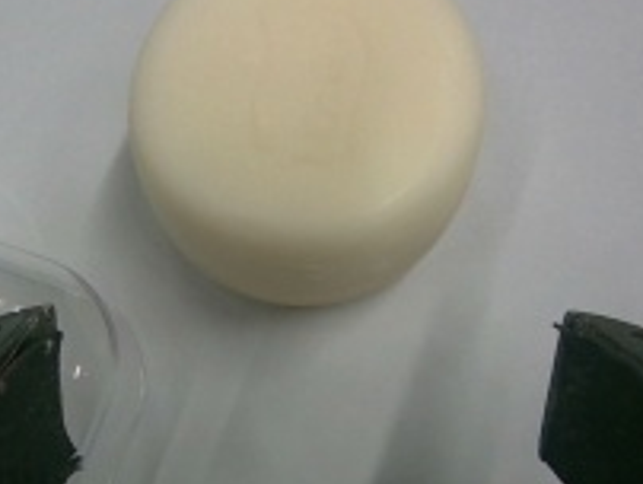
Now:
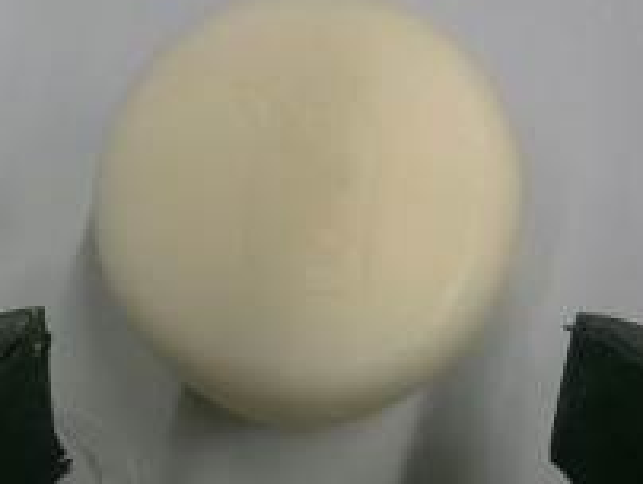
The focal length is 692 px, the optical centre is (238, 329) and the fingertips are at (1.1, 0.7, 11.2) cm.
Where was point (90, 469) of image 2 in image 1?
[108, 337]
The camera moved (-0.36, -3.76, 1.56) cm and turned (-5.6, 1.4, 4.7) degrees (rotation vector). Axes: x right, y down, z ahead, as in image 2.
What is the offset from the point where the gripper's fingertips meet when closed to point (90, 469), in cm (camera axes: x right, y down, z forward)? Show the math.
Same point in image 1: (108, 337)
Lens distortion: small
Without the rotation = (108, 337) rotated by (5.6, -1.4, -4.7) degrees = (88, 281)
Parallax in y = 281 - 469 = -188 px
Pixels from centre = 281 - 329 = -48 px
Depth = (focal length * move down - pixels from centre * move ahead) / parallax = (692 * (-3.76) - (-48) * 1.56) / (-188) = (-2601.92 - (-74.88)) / (-188) = -2527.04 / (-188) = 13.4 cm
Right of the camera = (x - centre x) * depth / focal length = (90 - 238) * 13.4 / 692 = -2.9 cm
Down from the camera = (y - centre y) * depth / focal length = (469 - 329) * 13.4 / 692 = 2.7 cm
Offset = (right, down, depth) - fingertips = (-2.9, 2.7, 13.4) - (1.1, 0.7, 11.2) = (-4.0, 2.0, 2.2) cm
Between the fingers? no
